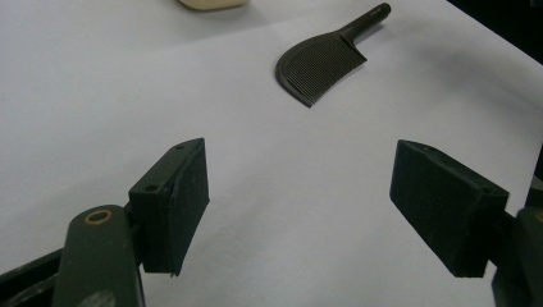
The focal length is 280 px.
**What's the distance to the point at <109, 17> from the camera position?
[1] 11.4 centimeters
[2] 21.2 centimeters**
[2] 21.2 centimeters

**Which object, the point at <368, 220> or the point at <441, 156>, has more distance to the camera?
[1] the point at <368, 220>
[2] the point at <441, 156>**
[1] the point at <368, 220>

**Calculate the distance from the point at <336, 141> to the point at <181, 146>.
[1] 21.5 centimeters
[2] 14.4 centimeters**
[2] 14.4 centimeters

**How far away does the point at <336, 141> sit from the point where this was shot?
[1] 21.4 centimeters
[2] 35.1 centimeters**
[1] 21.4 centimeters

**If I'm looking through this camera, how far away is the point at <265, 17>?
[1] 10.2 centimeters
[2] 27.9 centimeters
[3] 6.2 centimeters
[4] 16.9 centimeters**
[2] 27.9 centimeters

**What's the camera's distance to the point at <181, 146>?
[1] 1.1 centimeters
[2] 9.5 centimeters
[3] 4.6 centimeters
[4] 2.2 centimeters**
[2] 9.5 centimeters

